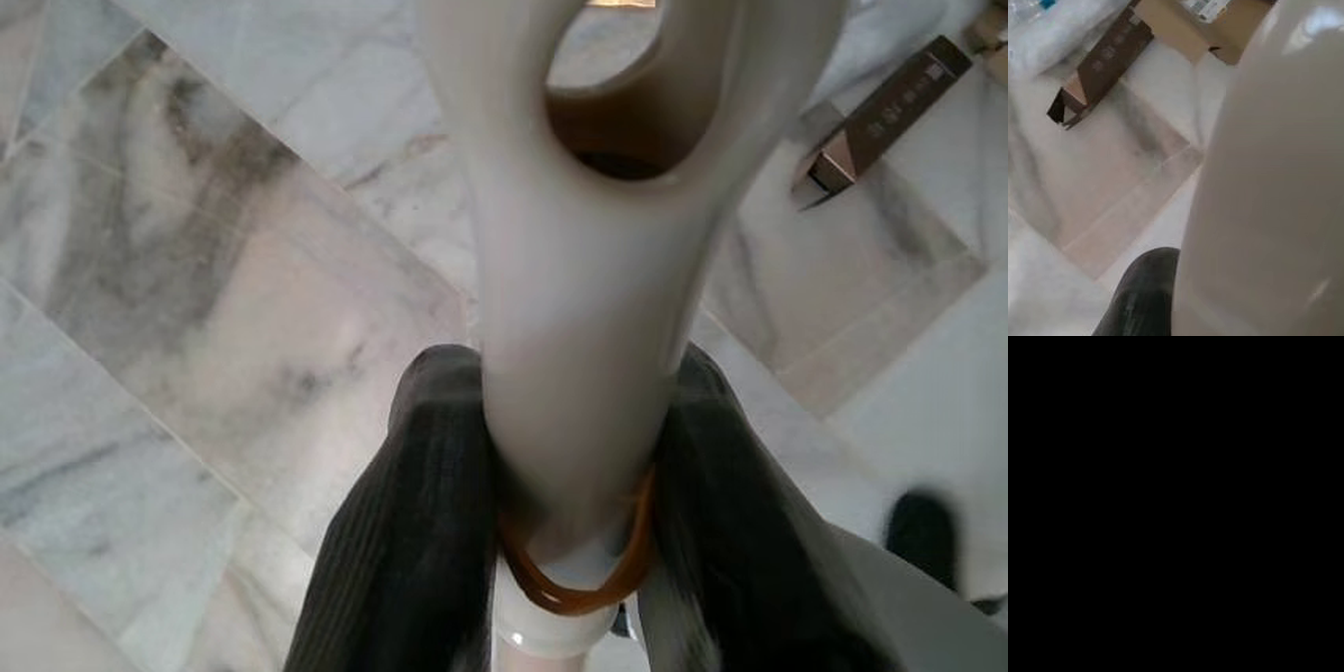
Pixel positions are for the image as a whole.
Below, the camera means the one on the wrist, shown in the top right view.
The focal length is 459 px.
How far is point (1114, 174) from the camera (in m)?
0.685
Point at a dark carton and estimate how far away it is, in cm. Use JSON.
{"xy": [1097, 70], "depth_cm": 65.6}
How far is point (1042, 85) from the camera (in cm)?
69.0
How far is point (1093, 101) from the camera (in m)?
0.670
